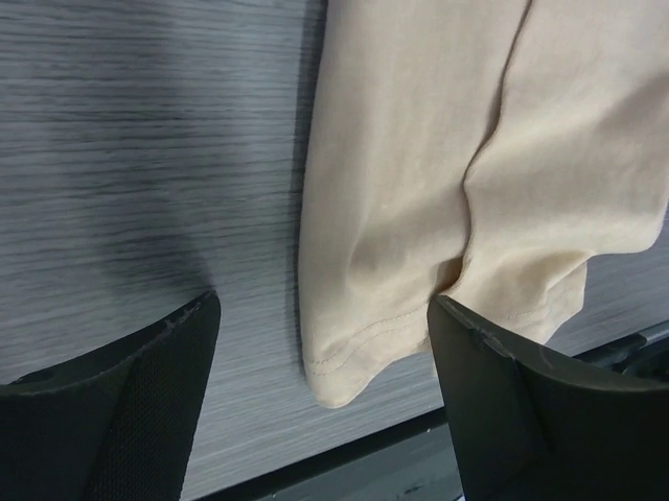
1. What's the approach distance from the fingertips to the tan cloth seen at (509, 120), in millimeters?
approximately 68 mm
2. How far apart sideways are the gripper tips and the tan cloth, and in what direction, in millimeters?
right: 76 mm
